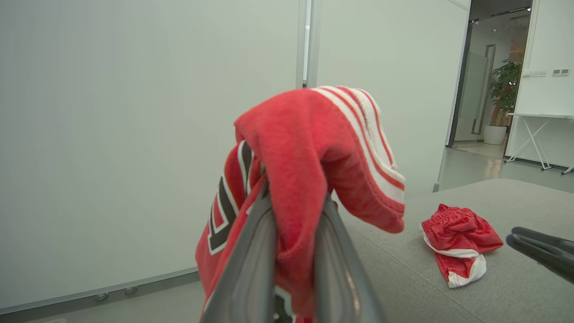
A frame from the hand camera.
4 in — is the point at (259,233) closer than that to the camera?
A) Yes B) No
A
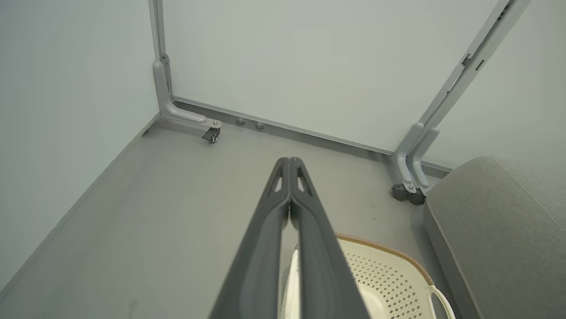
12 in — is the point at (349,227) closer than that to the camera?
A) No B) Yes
A
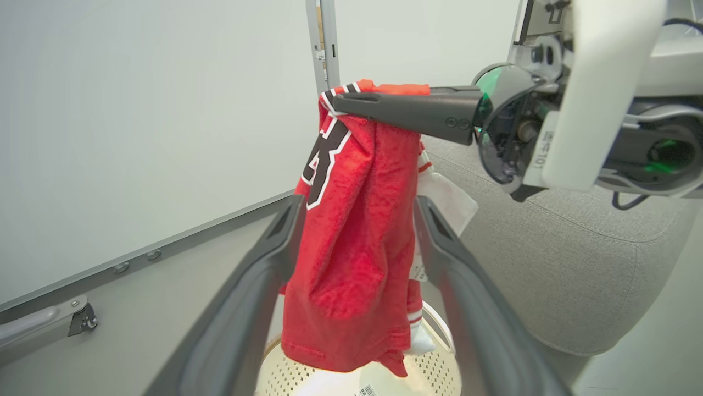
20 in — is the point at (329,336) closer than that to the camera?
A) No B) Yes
B
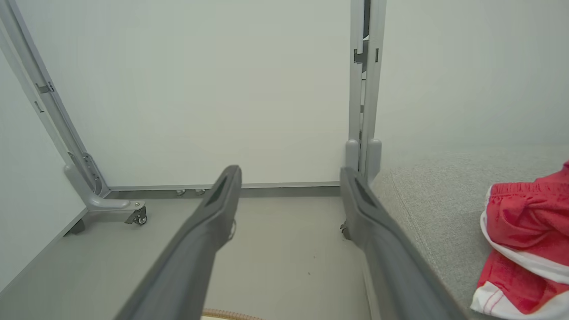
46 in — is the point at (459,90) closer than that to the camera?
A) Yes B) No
A
